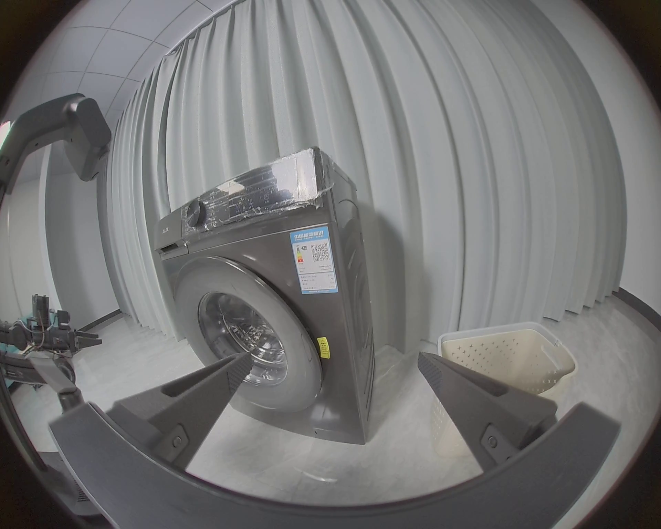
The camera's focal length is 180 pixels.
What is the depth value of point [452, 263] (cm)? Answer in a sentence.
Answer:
The depth of point [452, 263] is 72.0 centimeters.
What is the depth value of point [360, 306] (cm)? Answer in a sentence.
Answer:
The depth of point [360, 306] is 43.3 centimeters.
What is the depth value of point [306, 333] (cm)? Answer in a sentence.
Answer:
The depth of point [306, 333] is 34.4 centimeters.
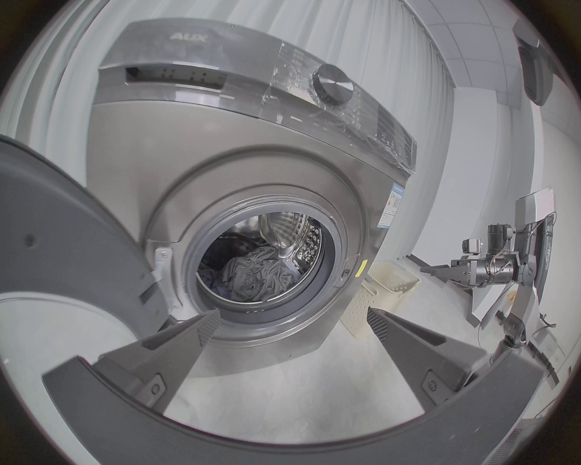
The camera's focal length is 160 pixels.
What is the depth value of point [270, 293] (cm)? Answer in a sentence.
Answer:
The depth of point [270, 293] is 42.9 centimeters.
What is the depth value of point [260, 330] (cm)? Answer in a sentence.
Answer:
The depth of point [260, 330] is 34.9 centimeters.
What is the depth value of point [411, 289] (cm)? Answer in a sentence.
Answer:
The depth of point [411, 289] is 67.3 centimeters.
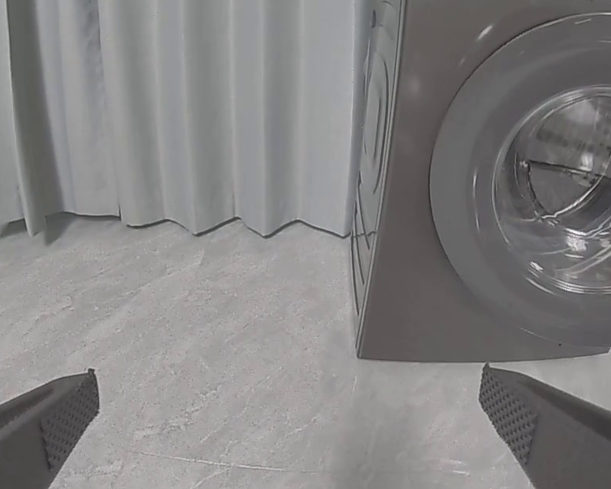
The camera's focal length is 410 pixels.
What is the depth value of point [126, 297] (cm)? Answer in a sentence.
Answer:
The depth of point [126, 297] is 97.8 centimeters.
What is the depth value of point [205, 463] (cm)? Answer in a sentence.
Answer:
The depth of point [205, 463] is 65.1 centimeters.
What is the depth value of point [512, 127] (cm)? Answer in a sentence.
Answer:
The depth of point [512, 127] is 52.1 centimeters.
